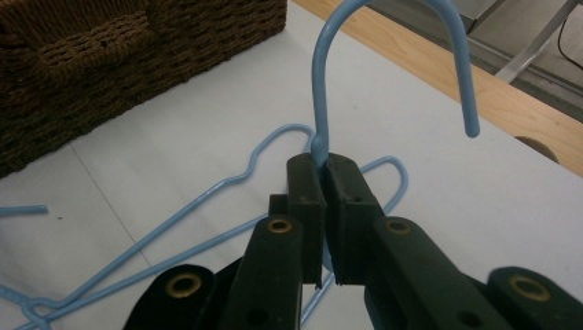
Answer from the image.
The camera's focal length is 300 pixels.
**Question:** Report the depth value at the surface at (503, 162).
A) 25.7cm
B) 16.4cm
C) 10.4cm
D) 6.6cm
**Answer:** A) 25.7cm

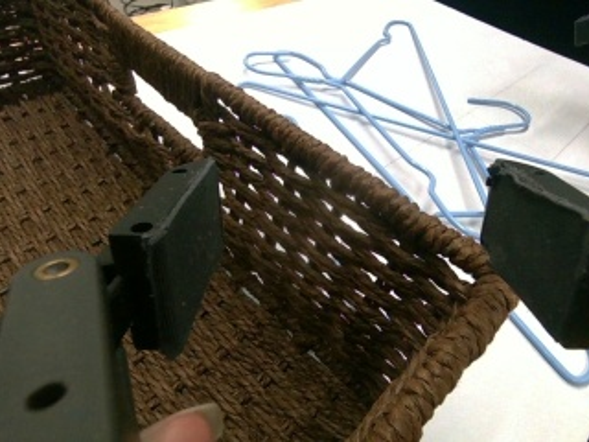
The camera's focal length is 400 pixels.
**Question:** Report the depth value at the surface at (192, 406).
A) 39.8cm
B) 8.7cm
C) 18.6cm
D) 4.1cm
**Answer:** C) 18.6cm

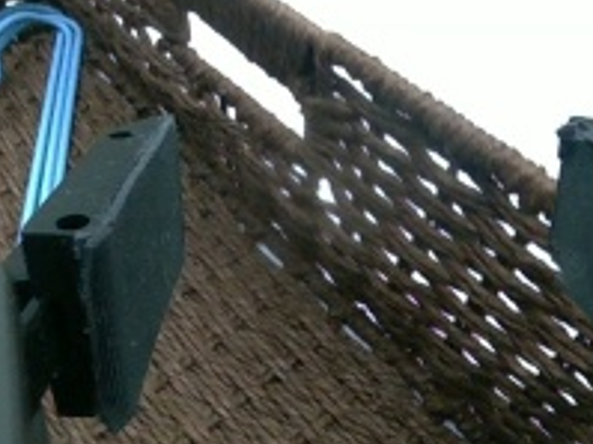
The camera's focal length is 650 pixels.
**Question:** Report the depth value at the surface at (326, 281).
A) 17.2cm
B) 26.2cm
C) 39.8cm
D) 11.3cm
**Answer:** B) 26.2cm

